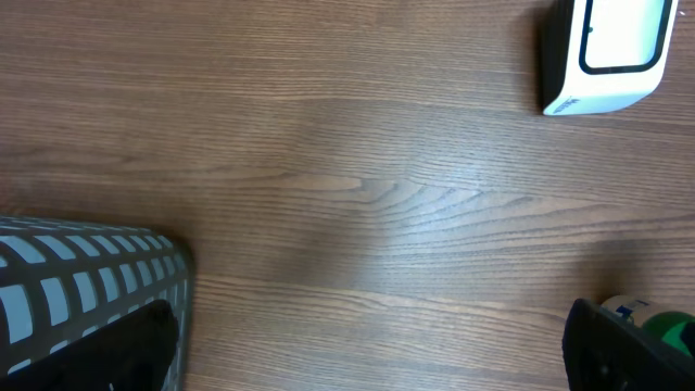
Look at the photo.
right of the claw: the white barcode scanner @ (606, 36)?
yes
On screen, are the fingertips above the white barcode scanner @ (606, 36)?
No.
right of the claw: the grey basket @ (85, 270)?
no
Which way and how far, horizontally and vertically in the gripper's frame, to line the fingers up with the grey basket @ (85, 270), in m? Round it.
Move 0.15 m to the left and 0.06 m down.
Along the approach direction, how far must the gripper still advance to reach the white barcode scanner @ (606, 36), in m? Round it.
0.27 m along the approach axis.
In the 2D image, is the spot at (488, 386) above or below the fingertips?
The spot at (488, 386) appears below the fingertips in the 2D image.
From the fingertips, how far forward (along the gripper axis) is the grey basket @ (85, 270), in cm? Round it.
About 9 cm, forward only.
